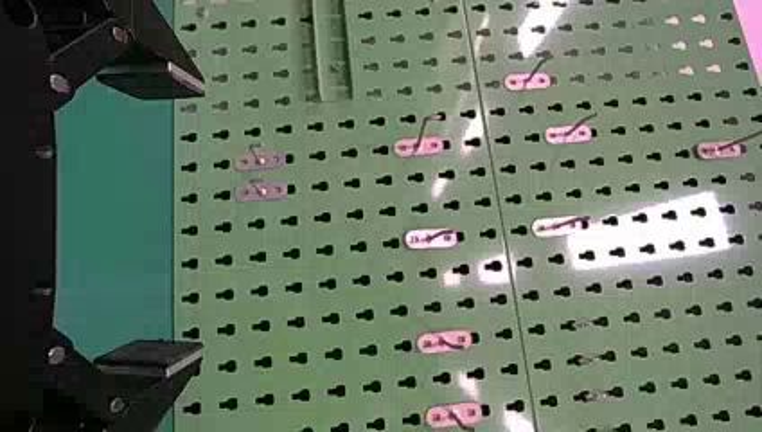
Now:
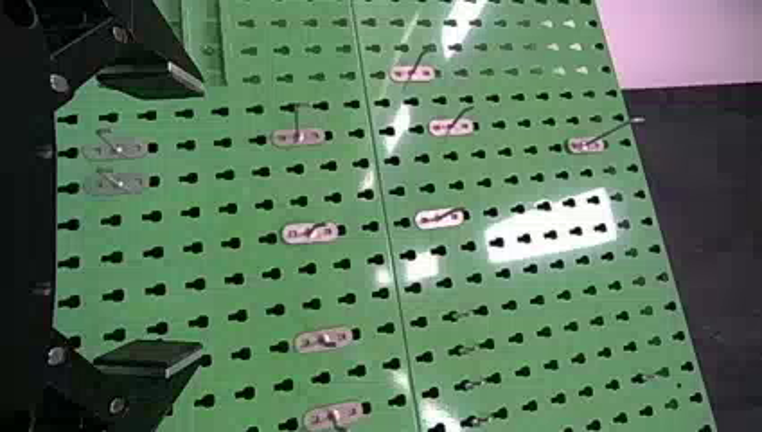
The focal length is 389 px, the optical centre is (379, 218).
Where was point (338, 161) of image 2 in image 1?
[456, 169]
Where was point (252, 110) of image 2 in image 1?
[375, 122]
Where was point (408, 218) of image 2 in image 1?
[525, 226]
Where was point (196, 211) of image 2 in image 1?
[327, 217]
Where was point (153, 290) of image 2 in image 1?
[291, 288]
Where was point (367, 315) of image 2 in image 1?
[485, 320]
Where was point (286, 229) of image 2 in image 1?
[408, 235]
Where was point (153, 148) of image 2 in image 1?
[290, 159]
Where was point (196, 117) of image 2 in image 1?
[326, 130]
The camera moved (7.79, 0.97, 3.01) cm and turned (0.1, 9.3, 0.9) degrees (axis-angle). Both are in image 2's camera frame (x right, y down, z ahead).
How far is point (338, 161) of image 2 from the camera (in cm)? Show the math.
Same point in image 1: (456, 169)
Lens distortion: small
Without the rotation = (456, 169) rotated by (-0.1, -9.3, -0.9) degrees = (391, 170)
Parallax in x = 391 - 338 = 53 px
Pixels from centre = 391 - 379 = 12 px
Depth = (focal length * move right - pixels from centre * move ahead) / parallax = (389 * 7.79 - 12 * 3.01) / 53 = (3030.31 - 36.12) / 53 = 2994.19 / 53 = 56.5 cm
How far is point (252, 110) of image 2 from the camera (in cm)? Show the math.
Same point in image 1: (375, 122)
Lens distortion: small
Without the rotation = (375, 122) rotated by (-0.1, -9.3, -0.9) degrees = (310, 122)
Parallax in x = 310 - 252 = 58 px
Pixels from centre = 310 - 379 = -69 px
Depth = (focal length * move right - pixels from centre * move ahead) / parallax = (389 * 7.79 - (-69) * 3.01) / 58 = (3030.31 - (-207.69)) / 58 = 3238 / 58 = 55.8 cm
